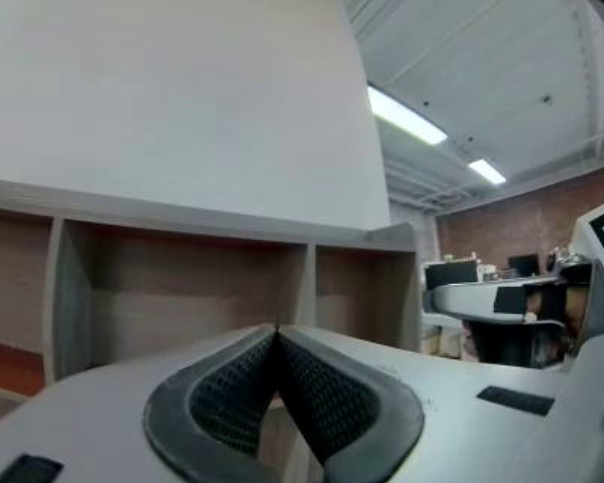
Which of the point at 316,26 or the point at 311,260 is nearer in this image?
the point at 311,260

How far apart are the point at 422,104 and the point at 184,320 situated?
278.9 cm

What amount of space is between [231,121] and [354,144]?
1.122 feet

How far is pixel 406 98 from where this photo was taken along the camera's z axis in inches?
79.33

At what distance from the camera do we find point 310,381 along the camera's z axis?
9.0 centimetres

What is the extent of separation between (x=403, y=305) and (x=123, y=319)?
509mm

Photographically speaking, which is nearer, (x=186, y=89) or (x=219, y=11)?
(x=186, y=89)

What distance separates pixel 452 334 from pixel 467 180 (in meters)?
3.039

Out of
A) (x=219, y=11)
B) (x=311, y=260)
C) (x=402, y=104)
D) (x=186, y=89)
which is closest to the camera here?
(x=311, y=260)

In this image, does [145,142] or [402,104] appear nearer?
[145,142]

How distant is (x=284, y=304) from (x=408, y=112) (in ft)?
6.344

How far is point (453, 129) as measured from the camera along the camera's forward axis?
246.9cm

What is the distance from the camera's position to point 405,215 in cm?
491.4

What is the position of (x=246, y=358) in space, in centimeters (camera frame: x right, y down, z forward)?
(-2.2, 4.9, 8.9)

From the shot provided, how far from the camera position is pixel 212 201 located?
0.381 metres

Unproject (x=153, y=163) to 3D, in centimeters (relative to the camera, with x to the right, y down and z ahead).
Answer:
(-25.8, -13.2, 33.2)

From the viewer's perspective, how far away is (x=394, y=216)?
15.607 ft

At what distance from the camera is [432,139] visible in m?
1.992

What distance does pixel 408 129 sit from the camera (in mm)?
1858

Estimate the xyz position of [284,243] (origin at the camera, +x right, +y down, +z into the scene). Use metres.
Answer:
(-0.023, 0.003, 0.309)

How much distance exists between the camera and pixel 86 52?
257 millimetres

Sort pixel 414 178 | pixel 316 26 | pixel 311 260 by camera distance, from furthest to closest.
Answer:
pixel 414 178
pixel 316 26
pixel 311 260

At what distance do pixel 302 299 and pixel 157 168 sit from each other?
0.325 m
